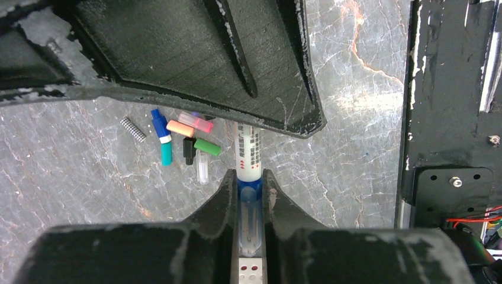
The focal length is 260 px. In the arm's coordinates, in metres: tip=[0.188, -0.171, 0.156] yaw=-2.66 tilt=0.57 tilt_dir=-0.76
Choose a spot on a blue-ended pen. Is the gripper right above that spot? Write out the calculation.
Blue-ended pen: at (246, 133)
Where the gripper would land: (280, 115)
Offset right in the picture ~ 0.006 m, ignoring height (the point only appears left of the landing spot because of the viewpoint)
Offset up in the picture ~ 0.036 m, ignoring height (the point only appears below the landing spot because of the viewpoint)
Picture right, in the arm's axes = (cos(yaw), sin(yaw)) = (cos(-2.66), sin(-2.66)) = (-0.886, -0.463)
Picture up, in the arm's axes = (-sin(yaw), cos(yaw)) = (0.463, -0.886)
Move = offset right * picture right + offset up * picture up = 0.006 * (-0.886, -0.463) + 0.036 * (0.463, -0.886) = (0.011, -0.035) m
New position = tip + move = (0.188, -0.171) + (0.011, -0.035) = (0.199, -0.206) m
Length of the move = sqrt(0.011**2 + (-0.035)**2) = 0.037 m
Lined up (within 0.02 m)? 0.037 >= 0.02, so no
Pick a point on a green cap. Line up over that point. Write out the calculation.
Green cap: at (203, 145)
Where the gripper would land: (280, 115)
Offset right in the picture ~ -0.088 m
Offset up in the picture ~ -0.037 m
Picture right, in the arm's axes = (cos(yaw), sin(yaw)) = (cos(-2.66), sin(-2.66)) = (-0.886, -0.463)
Picture up, in the arm's axes = (-sin(yaw), cos(yaw)) = (0.463, -0.886)
Move = offset right * picture right + offset up * picture up = -0.088 * (-0.886, -0.463) + (-0.037) * (0.463, -0.886) = (0.061, 0.074) m
New position = tip + move = (0.188, -0.171) + (0.061, 0.074) = (0.249, -0.097) m
Length of the move = sqrt(0.061**2 + 0.074**2) = 0.096 m
Lined up to begin with (within 0.02 m)? 0.096 >= 0.02, so no
